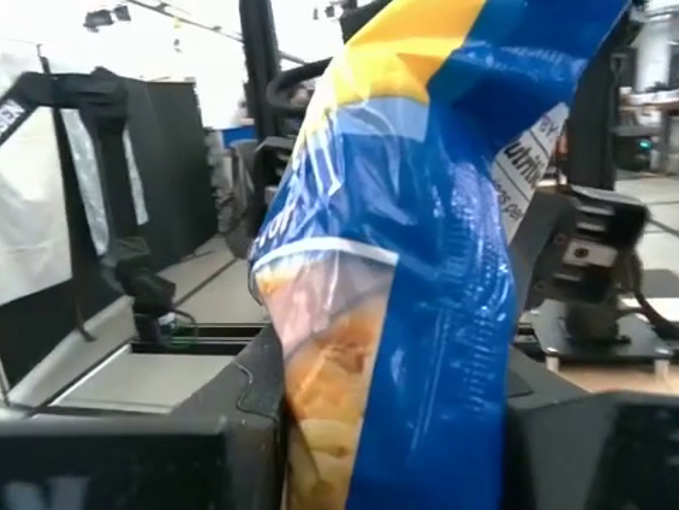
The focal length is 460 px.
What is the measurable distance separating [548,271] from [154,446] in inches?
9.68

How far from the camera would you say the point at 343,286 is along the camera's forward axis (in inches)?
2.70

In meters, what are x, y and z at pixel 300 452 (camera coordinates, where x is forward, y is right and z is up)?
(0.066, -0.006, -0.029)

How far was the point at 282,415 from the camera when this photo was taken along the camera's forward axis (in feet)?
0.207

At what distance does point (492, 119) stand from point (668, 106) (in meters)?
5.217

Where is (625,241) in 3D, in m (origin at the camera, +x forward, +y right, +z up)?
(0.250, 0.148, 0.007)

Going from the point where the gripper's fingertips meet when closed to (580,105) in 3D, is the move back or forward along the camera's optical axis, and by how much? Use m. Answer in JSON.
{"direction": "forward", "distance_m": 0.389}

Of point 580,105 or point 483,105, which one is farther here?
point 580,105

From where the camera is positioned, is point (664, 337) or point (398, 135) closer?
point (398, 135)

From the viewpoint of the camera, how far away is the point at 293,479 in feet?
0.223

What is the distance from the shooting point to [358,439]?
0.063 meters

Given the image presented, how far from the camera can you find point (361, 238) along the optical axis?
0.228 feet

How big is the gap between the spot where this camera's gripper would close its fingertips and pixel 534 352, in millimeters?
507

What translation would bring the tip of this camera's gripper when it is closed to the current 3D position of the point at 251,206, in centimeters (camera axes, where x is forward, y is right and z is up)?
(13.5, -5.0, 4.5)

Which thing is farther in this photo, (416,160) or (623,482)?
(416,160)

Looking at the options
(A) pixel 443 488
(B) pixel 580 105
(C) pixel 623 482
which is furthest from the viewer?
(B) pixel 580 105

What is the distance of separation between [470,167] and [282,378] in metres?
0.044

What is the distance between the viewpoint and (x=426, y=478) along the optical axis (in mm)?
62

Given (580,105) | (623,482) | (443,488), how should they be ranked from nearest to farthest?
1. (623,482)
2. (443,488)
3. (580,105)

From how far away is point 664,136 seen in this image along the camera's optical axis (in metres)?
4.393

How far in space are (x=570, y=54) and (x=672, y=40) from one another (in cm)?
529.2

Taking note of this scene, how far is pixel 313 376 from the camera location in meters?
0.067

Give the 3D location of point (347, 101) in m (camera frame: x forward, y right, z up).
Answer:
(0.077, 0.001, 0.026)

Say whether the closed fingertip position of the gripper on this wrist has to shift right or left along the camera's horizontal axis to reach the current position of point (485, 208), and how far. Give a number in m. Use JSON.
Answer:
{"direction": "right", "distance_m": 0.020}

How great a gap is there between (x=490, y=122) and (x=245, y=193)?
183 millimetres

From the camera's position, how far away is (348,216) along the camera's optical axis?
7.1 cm
